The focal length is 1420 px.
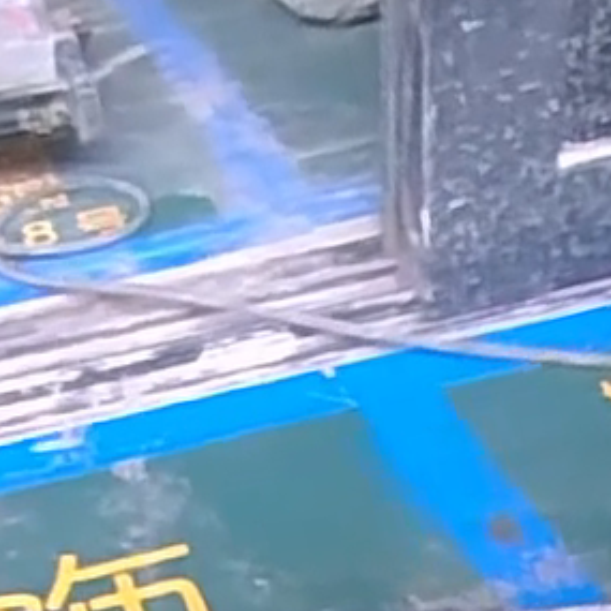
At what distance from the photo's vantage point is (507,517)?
702 millimetres

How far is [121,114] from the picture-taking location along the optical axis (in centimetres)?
106.3

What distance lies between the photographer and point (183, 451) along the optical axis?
29.87 inches

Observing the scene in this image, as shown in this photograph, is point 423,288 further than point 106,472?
Yes

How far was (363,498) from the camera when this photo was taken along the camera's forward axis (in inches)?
28.41

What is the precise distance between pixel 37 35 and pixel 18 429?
33.7 cm

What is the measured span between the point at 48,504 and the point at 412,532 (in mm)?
187

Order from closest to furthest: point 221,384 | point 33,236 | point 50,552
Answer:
point 50,552 → point 221,384 → point 33,236

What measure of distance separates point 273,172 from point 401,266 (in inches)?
5.79

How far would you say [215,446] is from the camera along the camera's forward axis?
76.2 cm

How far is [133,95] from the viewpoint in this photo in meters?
1.10

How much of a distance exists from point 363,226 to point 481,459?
222 millimetres

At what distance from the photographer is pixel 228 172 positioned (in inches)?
38.54

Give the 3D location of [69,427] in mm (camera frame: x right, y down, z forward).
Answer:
(-131, 68, 782)

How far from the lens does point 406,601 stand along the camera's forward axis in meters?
0.66

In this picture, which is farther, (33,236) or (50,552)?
(33,236)

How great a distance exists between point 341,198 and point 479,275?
13.2 centimetres

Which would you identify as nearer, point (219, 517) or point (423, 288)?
point (219, 517)

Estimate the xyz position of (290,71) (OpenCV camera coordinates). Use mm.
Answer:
(-13, -176, 1103)

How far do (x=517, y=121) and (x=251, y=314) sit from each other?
186 mm

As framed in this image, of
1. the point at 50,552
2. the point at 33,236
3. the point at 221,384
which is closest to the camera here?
the point at 50,552

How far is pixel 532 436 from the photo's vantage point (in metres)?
0.76

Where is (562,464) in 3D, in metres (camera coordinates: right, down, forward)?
(0.130, 0.081, 0.735)
